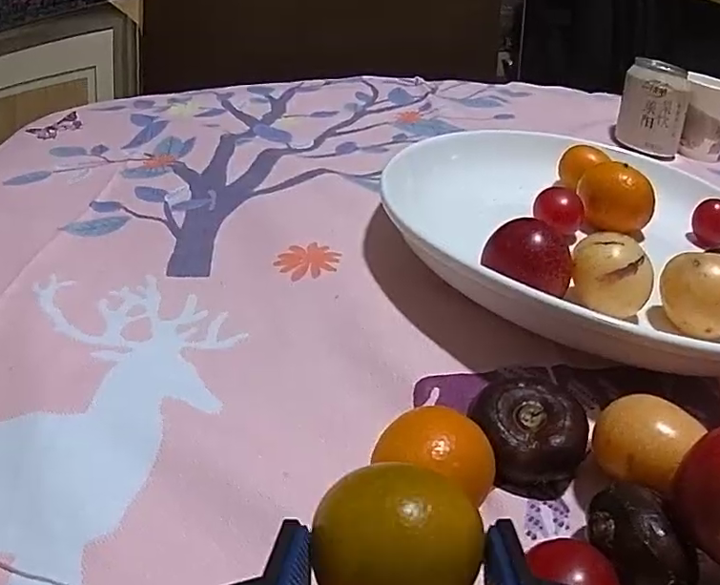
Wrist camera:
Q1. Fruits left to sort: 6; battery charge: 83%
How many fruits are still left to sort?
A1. There are 6 fruits left to sort.

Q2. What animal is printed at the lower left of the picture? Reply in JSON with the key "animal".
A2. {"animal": "deer"}

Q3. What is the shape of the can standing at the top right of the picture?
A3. The can is cylindrical.

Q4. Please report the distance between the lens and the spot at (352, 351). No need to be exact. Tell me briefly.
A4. 235 mm.

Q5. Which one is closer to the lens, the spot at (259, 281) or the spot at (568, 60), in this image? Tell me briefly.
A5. I'd say the spot at (259, 281).

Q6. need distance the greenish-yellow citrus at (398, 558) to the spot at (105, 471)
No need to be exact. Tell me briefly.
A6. They're about 118 mm apart.

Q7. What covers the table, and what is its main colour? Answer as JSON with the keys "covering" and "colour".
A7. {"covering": "tablecloth", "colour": "pink"}

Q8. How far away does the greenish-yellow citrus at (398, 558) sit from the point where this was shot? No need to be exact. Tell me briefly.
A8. Close to 101 mm.

